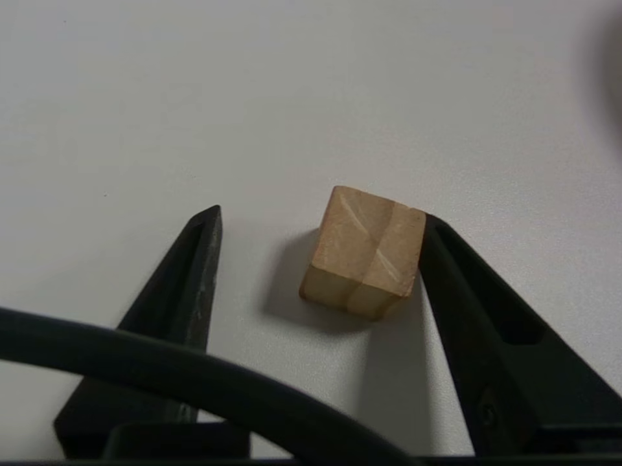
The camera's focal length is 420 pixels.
The point at (572, 166) has a depth from the camera of 161 mm.
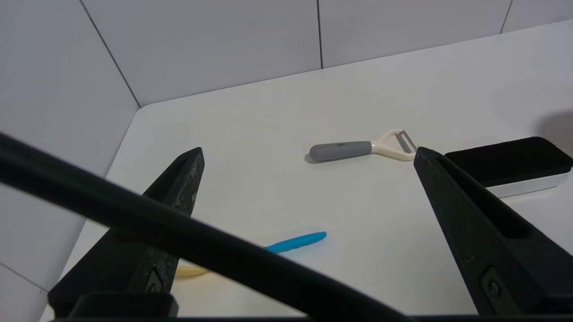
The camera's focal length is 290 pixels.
The point at (34, 221) has a depth from the camera of 325 mm.
